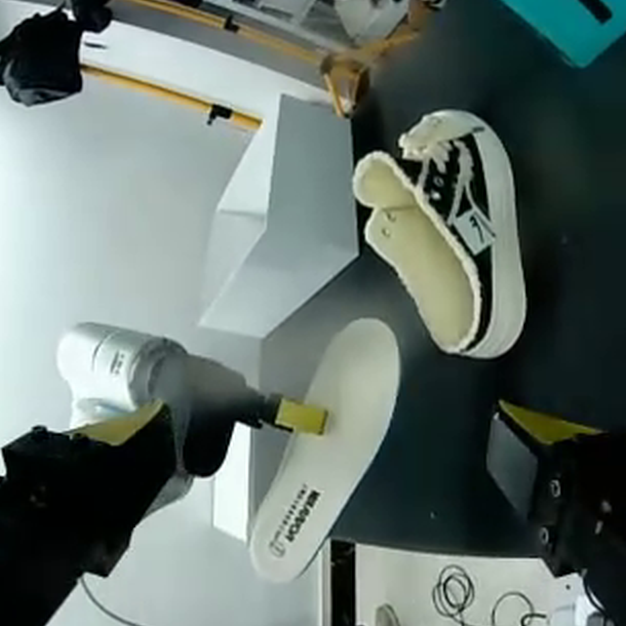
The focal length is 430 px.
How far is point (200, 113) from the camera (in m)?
2.097
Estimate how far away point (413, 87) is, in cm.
58.6
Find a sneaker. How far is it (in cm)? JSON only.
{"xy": [440, 224], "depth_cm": 32.4}
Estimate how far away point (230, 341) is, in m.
1.725
